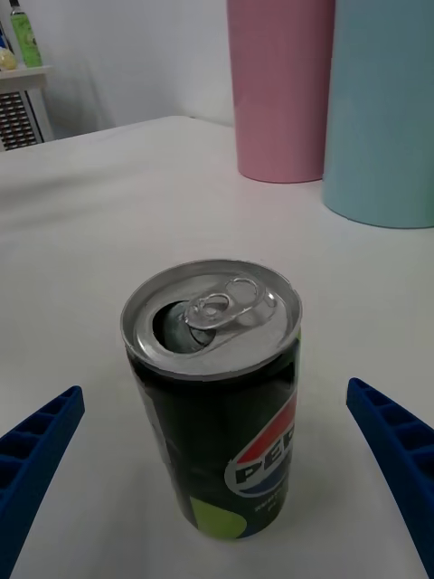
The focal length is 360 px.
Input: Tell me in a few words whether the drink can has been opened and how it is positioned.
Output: Opened and standing upright
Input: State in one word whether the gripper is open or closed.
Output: Open
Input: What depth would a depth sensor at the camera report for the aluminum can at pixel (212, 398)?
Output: Somewhere near 9.0 cm.
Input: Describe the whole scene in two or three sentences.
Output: A black Pepsi can stands on a white table between two dark blue gripper fingers. Behind it are a pink cylinder and a light blue cylinder, both cut off by the top of the photo. In the far background, a green bottle stands on a white surface near a pale wall.
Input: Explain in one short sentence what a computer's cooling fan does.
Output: It moves air through the computer to keep its parts from overheating.
